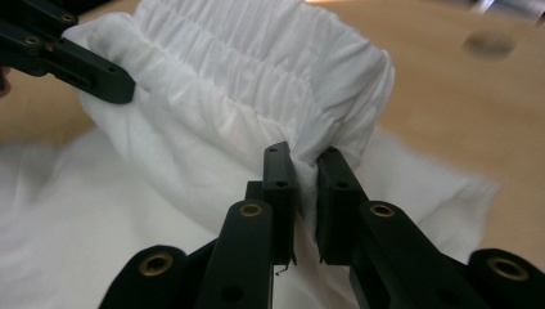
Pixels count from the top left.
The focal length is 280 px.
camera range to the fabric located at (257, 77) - 12.6 cm
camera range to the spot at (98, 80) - 15.1 cm
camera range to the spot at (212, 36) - 14.1 cm
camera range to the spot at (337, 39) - 9.8 cm
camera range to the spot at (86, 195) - 23.7 cm
